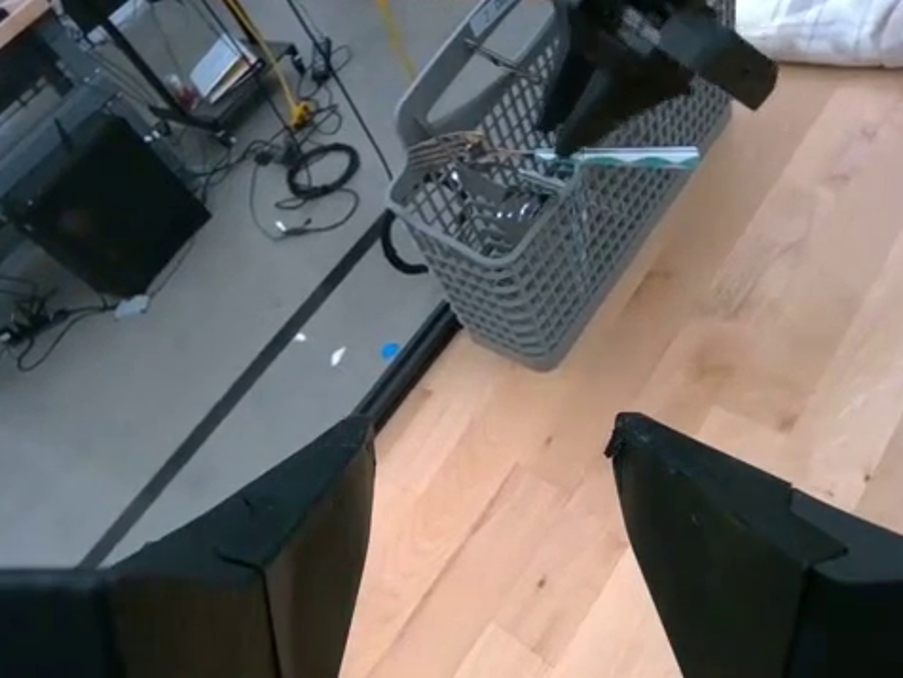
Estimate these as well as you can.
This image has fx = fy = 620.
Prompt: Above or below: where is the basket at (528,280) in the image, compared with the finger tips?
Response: The basket at (528,280) appears above the finger tips in the image.

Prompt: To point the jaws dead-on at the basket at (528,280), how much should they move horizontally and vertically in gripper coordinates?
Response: To center the basket at (528,280) on the tool axis, the gripper moves 4.7 cm right and 4.1 cm down.

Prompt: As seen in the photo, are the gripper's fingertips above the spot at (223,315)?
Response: No.

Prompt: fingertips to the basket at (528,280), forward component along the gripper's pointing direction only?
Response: In the pointing direction, the distance still to close between the jaws and the basket at (528,280) is 28.8 cm.

